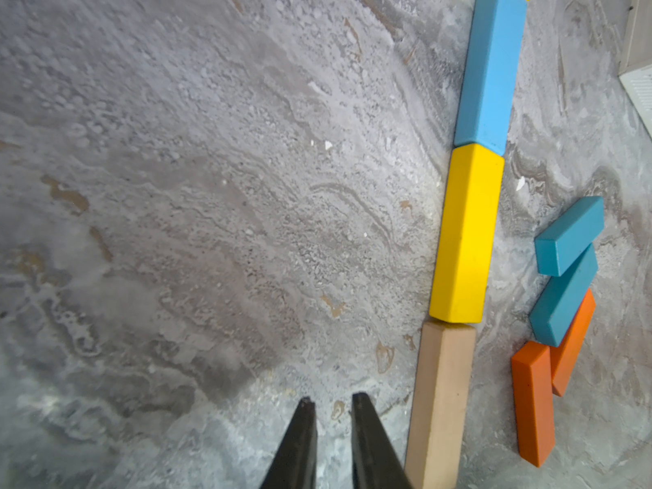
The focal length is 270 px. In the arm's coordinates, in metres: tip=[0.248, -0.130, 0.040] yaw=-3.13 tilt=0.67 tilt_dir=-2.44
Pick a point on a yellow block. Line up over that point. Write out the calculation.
Yellow block: pixel (475, 164)
Going straight down, the gripper lands at: (302, 371)
Offset right in the picture ≈ 0.092 m
Offset up in the picture ≈ 0.089 m
Picture right, in the arm's axes = (cos(yaw), sin(yaw)) = (cos(-3.13), sin(-3.13)) = (-1.000, -0.012)
Picture up, in the arm's axes = (-sin(yaw), cos(yaw)) = (0.012, -1.000)
Move = offset right · picture right + offset up · picture up = 0.092 · (-1.000, -0.012) + 0.089 · (0.012, -1.000) = (-0.091, -0.090) m
Goal = tip + move = (0.248, -0.130) + (-0.091, -0.090) = (0.157, -0.220) m
Length of the move = √((-0.091)² + (-0.090)²) = 0.128 m
Lined up to begin with (within 0.02 m)? 0.128 ≥ 0.02, so no
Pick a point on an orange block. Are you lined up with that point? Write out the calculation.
Orange block: pixel (532, 359)
Going straight down, the gripper lands at: (302, 371)
Offset right in the picture ≈ 0.178 m
Offset up in the picture ≈ -0.032 m, after correcting for the viewing angle (in raw pixels, the point is above the landing spot)
Picture right, in the arm's axes = (cos(yaw), sin(yaw)) = (cos(-3.13), sin(-3.13)) = (-1.000, -0.012)
Picture up, in the arm's axes = (-sin(yaw), cos(yaw)) = (0.012, -1.000)
Move = offset right · picture right + offset up · picture up = 0.178 · (-1.000, -0.012) + (-0.032) · (0.012, -1.000) = (-0.178, 0.030) m
Goal = tip + move = (0.248, -0.130) + (-0.178, 0.030) = (0.070, -0.100) m
Length of the move = √((-0.178)² + 0.030²) = 0.181 m
Lined up (within 0.02 m)? 0.181 ≥ 0.02, so no
